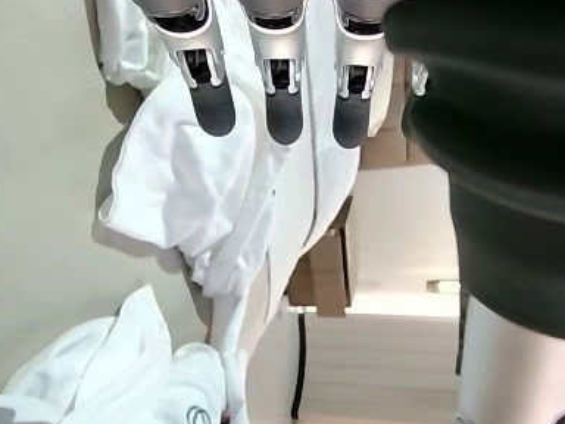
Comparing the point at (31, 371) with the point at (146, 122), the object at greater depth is the point at (146, 122).
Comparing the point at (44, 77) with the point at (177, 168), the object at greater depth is the point at (177, 168).
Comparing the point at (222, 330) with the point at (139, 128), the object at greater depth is the point at (222, 330).
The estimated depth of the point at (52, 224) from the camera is 0.284 metres.
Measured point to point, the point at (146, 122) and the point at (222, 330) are 0.211 metres apart.
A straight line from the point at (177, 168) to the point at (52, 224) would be 0.094 metres long.
